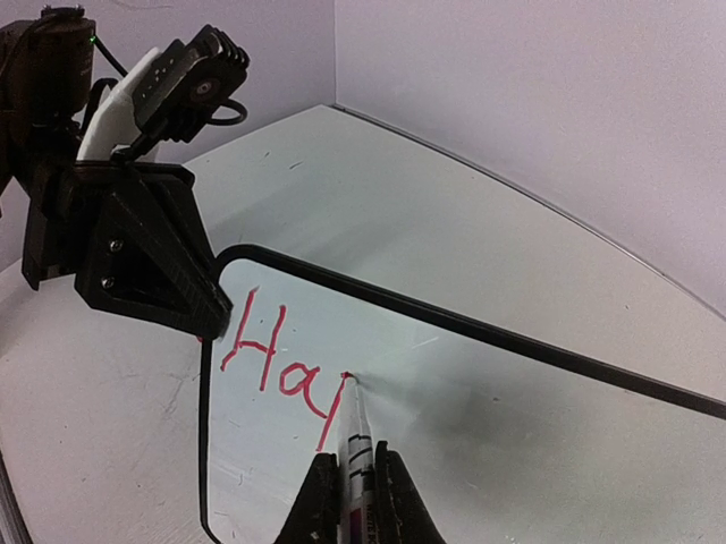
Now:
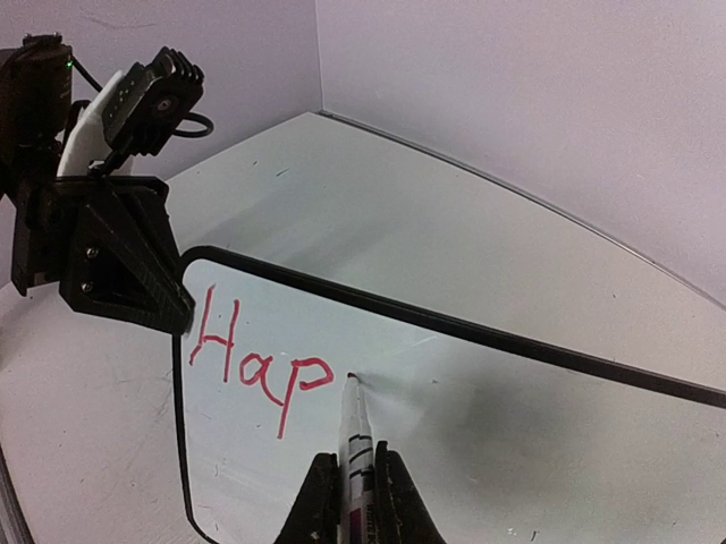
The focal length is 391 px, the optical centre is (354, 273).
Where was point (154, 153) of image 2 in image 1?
[187, 140]
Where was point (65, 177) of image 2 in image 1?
[86, 161]
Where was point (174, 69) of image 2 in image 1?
[220, 49]
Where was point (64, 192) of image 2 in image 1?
[86, 178]
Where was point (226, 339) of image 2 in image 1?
[266, 346]
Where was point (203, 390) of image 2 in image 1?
[234, 397]
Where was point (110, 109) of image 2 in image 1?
[143, 89]
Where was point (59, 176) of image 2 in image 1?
[79, 160]
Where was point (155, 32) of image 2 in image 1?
[173, 14]
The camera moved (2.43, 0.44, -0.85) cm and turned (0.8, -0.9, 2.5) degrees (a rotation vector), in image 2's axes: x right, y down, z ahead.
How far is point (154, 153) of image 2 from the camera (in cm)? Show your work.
In image 1: (187, 140)
Lens distortion: too large to triangulate
Estimated depth: about 18.3 cm
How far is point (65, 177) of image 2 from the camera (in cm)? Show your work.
In image 1: (86, 161)
Lens distortion: too large to triangulate
Estimated depth: about 16.3 cm
